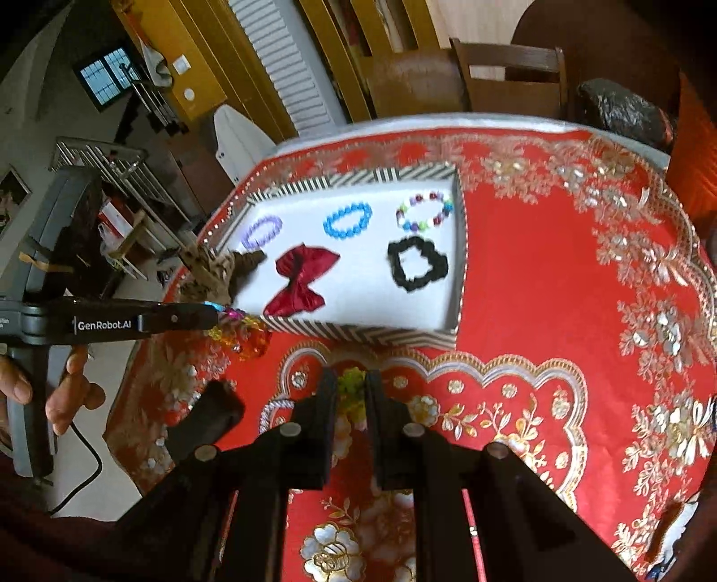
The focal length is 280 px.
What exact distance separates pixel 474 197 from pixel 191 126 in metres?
1.407

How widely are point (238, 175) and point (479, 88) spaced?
92.8 centimetres

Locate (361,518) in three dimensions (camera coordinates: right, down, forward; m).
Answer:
(0.011, 0.159, 0.160)

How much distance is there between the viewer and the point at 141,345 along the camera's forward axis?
0.368m

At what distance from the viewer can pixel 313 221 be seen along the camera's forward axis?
0.365 metres

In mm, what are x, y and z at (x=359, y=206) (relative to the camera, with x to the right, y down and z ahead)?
(17, -131, 345)

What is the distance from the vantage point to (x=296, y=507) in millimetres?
177

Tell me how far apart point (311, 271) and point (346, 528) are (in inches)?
9.94

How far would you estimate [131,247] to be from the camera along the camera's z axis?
7.871 ft

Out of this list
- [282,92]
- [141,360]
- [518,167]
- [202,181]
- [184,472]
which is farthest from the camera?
[202,181]

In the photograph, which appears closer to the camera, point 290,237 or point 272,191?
point 290,237

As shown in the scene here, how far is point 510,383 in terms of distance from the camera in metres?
0.180

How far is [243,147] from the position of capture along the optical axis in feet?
2.749

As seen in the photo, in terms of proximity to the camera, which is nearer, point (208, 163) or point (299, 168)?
point (299, 168)

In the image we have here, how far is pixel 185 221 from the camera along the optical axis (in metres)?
2.103

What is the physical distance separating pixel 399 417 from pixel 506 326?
6.57 inches

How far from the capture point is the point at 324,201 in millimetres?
385
